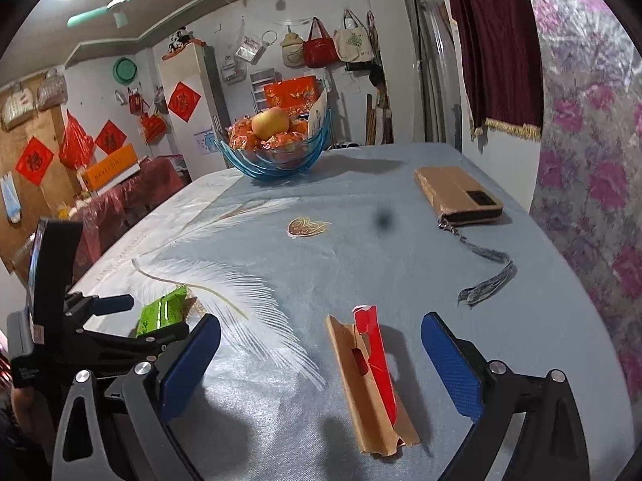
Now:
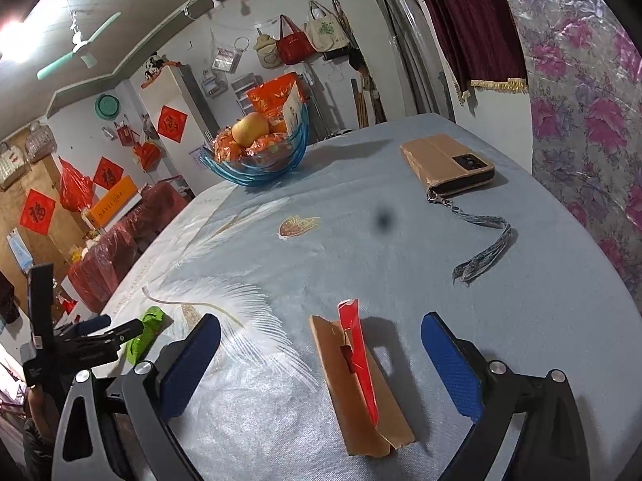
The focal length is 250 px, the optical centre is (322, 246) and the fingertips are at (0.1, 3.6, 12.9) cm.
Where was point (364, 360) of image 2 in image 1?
[384, 363]
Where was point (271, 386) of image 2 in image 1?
[274, 381]
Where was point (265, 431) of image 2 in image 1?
[266, 425]
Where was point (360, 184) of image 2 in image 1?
[372, 198]
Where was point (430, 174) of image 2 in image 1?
[444, 203]
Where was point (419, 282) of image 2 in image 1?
[425, 299]
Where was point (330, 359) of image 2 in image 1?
[345, 360]
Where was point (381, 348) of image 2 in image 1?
[389, 355]
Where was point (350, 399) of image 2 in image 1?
[362, 400]
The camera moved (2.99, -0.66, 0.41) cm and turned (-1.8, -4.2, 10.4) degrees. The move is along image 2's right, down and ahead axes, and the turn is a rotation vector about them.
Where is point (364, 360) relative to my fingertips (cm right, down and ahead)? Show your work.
Match in image 1: (384, 363)
Lens distortion: too large to triangulate
Depth by eye ≈ 11.6 cm
Right of the camera ≈ 2.1 cm
Down from the camera ≈ 5.8 cm
From the fingertips = (right, down, depth) - fingertips = (2.1, 5.8, 11.6) - (0.1, 3.6, 12.9) = (2.0, 2.2, -1.3) cm
Between the fingers? maybe
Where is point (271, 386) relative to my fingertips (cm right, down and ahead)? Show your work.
Match in image 1: (274, 381)
Lens distortion: too large to triangulate
Depth by eye ≈ 14.8 cm
Right of the camera ≈ -3.5 cm
Down from the camera ≈ 9.6 cm
From the fingertips = (right, down, depth) - fingertips = (-3.5, 9.6, 14.8) - (0.1, 3.6, 12.9) = (-3.6, 6.0, 1.9) cm
Between the fingers? no
